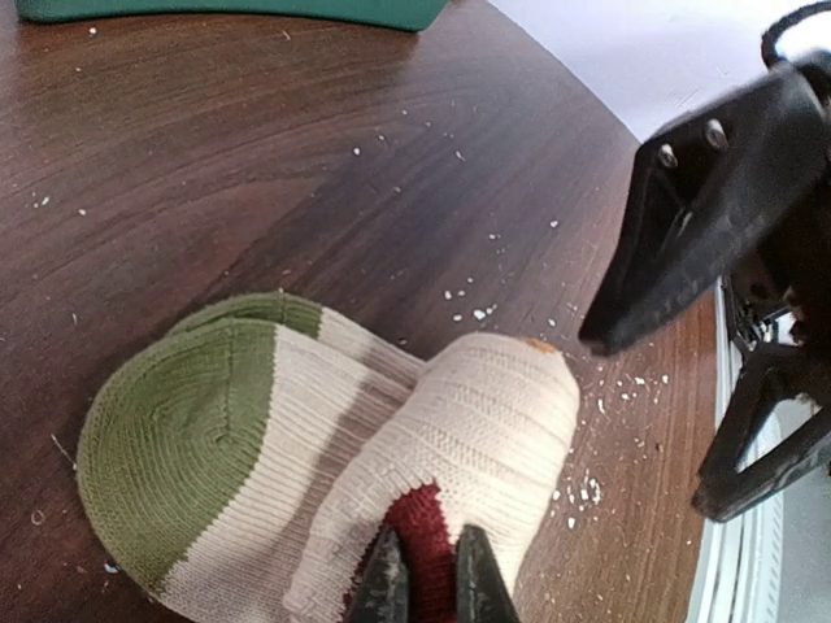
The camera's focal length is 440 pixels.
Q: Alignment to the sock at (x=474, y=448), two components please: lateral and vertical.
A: To center the sock at (x=474, y=448) on the tool axis, the gripper moves 0.4 inches to the right and 0.9 inches up.
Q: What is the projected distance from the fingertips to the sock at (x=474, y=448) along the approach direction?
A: For the fingertips to be even with the sock at (x=474, y=448), the arm must advance 0.4 inches.
